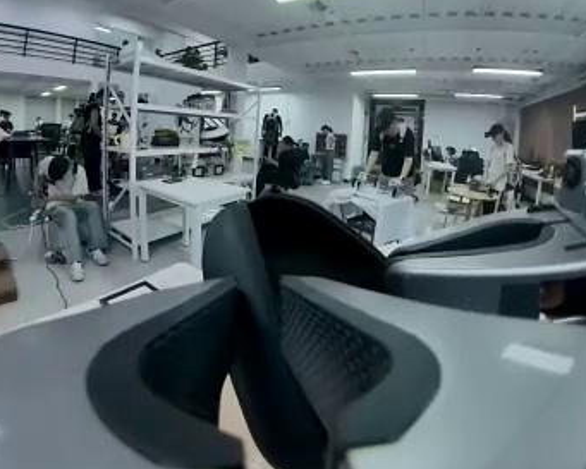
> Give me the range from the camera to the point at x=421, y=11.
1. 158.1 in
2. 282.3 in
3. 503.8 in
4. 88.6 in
4. 88.6 in
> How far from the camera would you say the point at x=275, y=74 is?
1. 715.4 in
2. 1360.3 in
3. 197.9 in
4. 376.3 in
3. 197.9 in
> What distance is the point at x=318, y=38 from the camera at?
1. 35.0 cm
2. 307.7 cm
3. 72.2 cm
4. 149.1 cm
2. 307.7 cm
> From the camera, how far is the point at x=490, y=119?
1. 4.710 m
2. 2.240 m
1. 4.710 m
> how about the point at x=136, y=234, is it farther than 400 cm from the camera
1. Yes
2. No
2. No
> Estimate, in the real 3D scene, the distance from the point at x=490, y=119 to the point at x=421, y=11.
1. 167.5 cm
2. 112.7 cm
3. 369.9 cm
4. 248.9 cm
3. 369.9 cm
